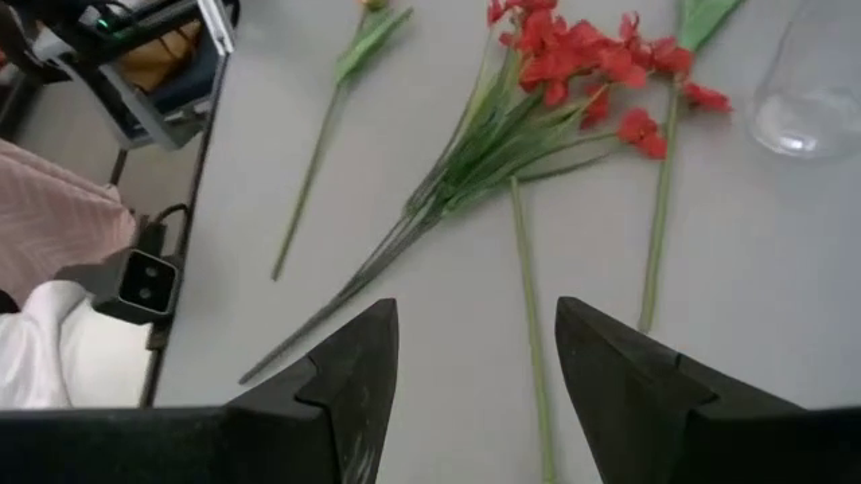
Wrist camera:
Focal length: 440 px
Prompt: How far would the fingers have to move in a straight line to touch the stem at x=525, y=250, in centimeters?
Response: 16.4 centimeters

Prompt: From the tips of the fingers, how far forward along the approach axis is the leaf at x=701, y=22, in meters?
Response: 0.227 meters

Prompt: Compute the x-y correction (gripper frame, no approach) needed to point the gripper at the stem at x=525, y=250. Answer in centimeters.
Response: 4.3 centimeters right and 4.2 centimeters down

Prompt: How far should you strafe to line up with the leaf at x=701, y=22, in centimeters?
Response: 16.6 centimeters right

